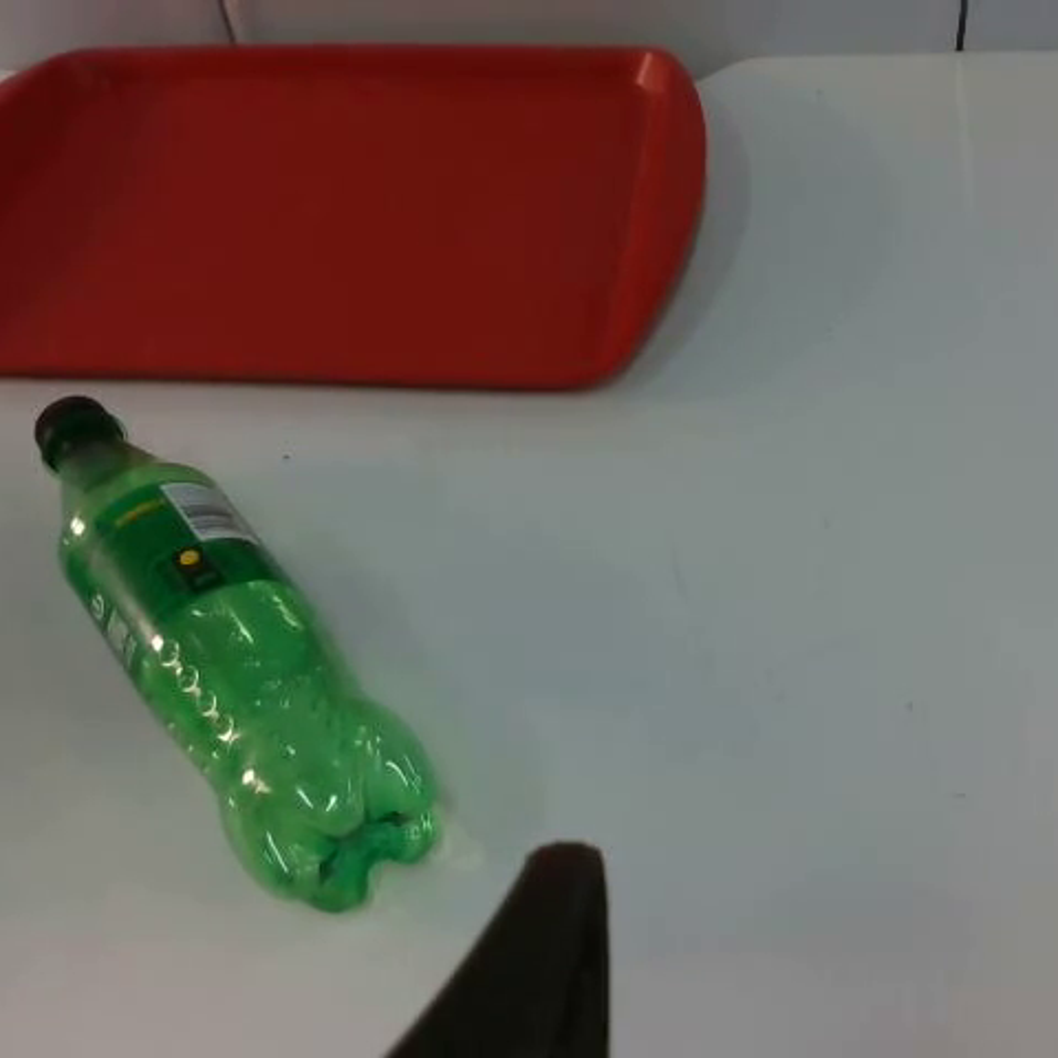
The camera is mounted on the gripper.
farther one between the red tray at column 261, row 214 and the bottle at column 325, row 787	The red tray
measured distance the bottle at column 325, row 787 to the red tray at column 261, row 214	36.5 centimetres
estimated width of the bottle at column 325, row 787	5.7 centimetres
